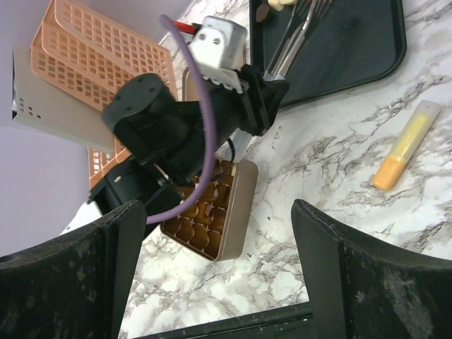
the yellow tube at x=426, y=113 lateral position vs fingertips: Right by 0.243 m.
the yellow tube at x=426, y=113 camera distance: 0.327 m.
